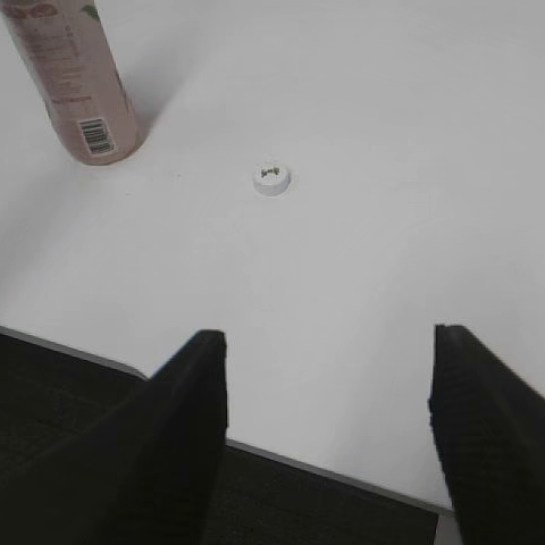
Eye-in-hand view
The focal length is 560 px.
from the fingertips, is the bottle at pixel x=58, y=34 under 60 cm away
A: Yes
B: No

A

